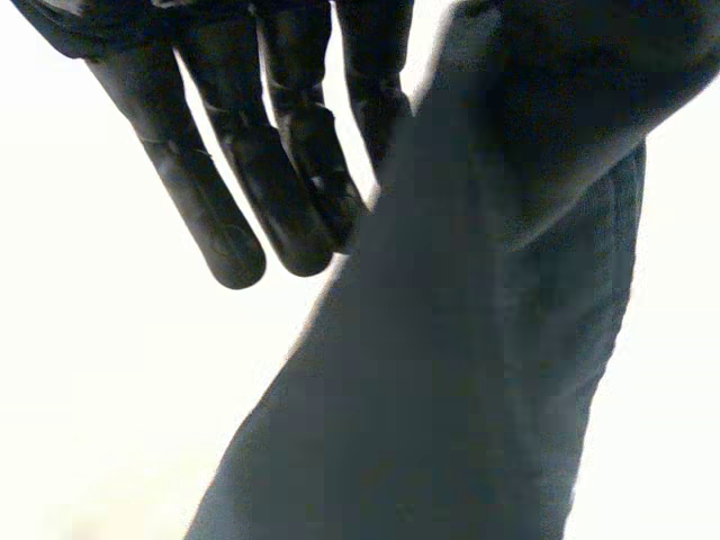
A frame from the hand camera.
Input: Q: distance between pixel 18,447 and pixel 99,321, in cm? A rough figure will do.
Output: around 15 cm
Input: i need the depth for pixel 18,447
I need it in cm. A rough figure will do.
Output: around 48 cm
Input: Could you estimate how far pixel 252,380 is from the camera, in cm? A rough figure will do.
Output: around 55 cm
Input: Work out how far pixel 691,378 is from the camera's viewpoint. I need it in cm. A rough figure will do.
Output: around 44 cm
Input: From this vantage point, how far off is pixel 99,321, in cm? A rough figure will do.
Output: around 52 cm
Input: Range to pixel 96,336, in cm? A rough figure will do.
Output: around 52 cm
